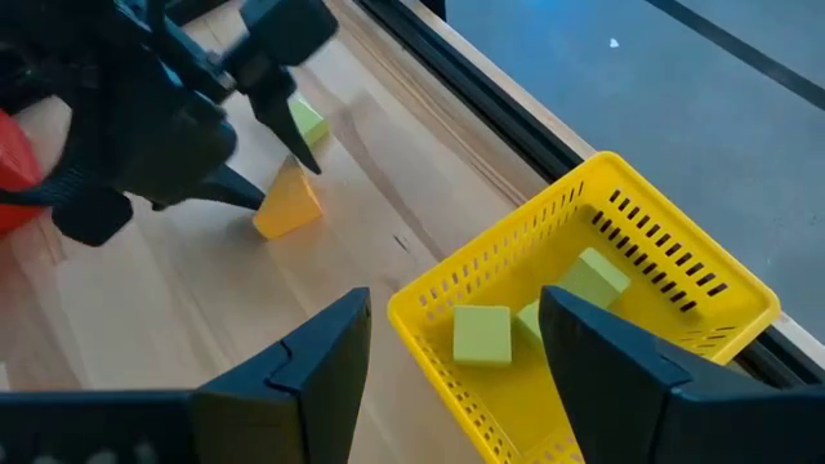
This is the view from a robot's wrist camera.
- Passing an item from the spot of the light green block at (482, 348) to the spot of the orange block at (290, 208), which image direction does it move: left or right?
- Left
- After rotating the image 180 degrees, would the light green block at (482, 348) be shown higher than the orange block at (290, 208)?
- Yes
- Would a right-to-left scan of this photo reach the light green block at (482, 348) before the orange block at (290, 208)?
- Yes
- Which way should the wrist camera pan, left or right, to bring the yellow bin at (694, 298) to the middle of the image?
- Right
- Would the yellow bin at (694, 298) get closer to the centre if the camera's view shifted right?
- Yes
